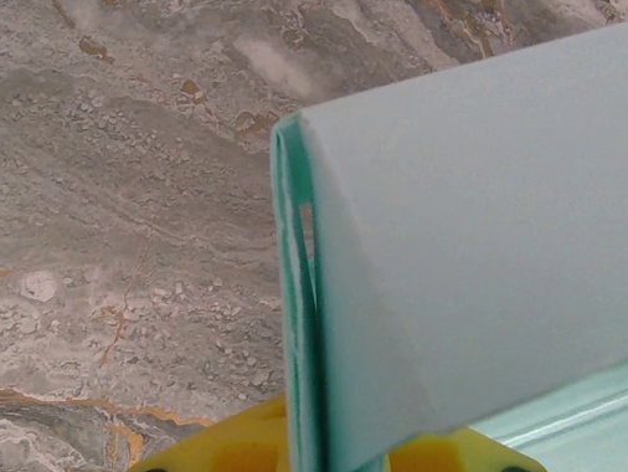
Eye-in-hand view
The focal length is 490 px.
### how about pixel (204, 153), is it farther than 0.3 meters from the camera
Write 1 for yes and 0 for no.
0

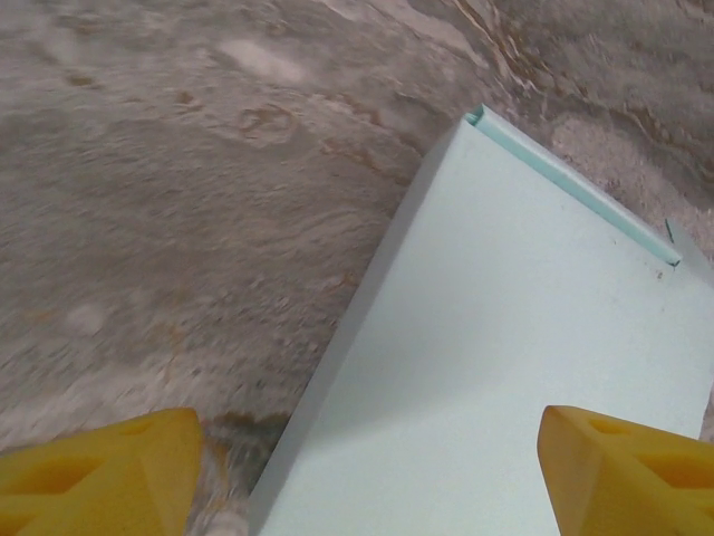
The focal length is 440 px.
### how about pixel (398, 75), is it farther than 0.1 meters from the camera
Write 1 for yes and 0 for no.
1

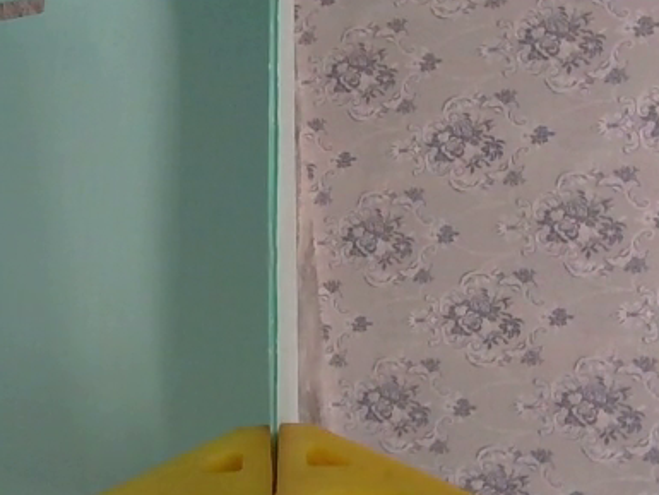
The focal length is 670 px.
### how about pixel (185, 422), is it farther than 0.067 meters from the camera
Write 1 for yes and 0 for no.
1

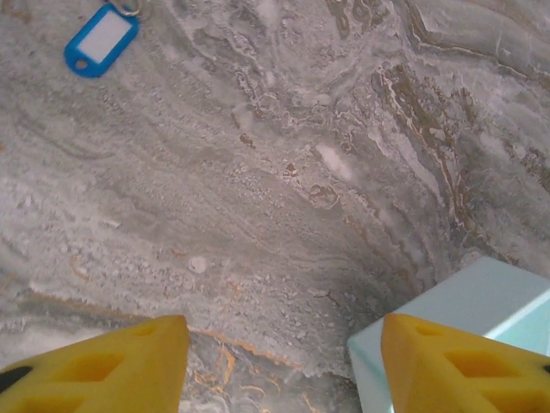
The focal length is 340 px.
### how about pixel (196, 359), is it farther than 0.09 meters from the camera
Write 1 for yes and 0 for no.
1

